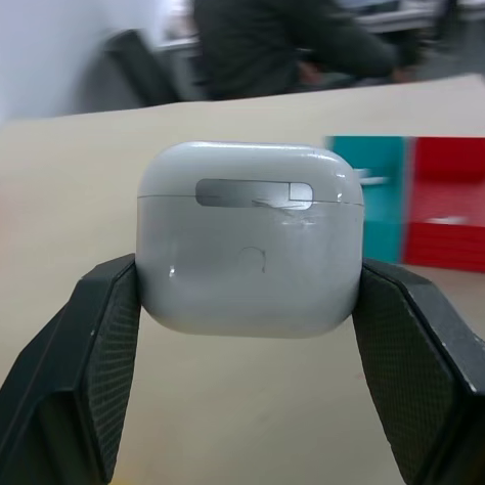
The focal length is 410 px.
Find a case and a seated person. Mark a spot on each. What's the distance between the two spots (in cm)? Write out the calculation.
Case: at (250, 234), depth ~ 8.8 cm
Seated person: at (291, 37), depth ~ 91.7 cm
Gap across the image ~ 49.5 cm
Depth gap = 91.7 - 8.8 = 82.9 cm
Straight-line distance = sqrt(gap across the image**2 + depth gap**2) = sqrt(49.5**2 + 82.9**2) = 96.6 cm
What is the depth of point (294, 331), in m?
0.09
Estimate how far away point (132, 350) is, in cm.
8.8
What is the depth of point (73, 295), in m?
0.08
